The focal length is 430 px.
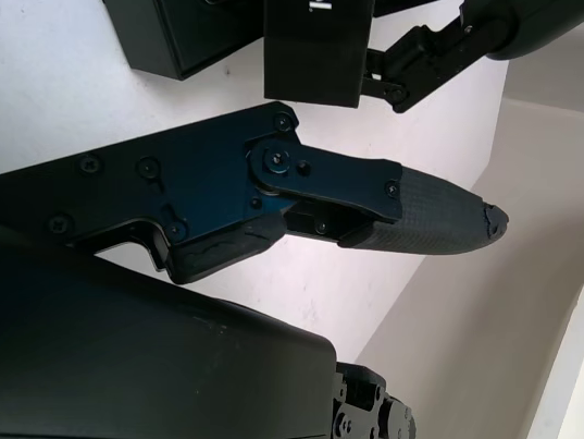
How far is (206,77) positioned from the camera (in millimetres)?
246

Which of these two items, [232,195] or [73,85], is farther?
[73,85]

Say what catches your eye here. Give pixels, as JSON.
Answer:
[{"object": "lid", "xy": [313, 34]}]

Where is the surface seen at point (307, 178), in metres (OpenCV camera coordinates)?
(0.003, -0.009, 0.090)

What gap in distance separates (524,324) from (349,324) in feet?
1.21

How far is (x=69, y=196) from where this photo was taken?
7.3 centimetres

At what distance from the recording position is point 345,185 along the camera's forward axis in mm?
93

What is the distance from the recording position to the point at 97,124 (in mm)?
205

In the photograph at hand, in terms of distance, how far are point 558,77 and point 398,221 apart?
1.24 meters

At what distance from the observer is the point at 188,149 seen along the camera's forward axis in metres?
0.08

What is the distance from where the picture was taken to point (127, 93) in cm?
21.2

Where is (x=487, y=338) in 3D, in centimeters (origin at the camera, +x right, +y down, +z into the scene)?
(33.8, 20.5, 71.9)

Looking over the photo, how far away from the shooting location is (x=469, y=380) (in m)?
0.68

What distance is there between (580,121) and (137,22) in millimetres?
1090

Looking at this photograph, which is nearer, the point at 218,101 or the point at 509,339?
the point at 218,101

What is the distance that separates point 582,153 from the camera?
3.018 ft

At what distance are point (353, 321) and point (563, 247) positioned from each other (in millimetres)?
498
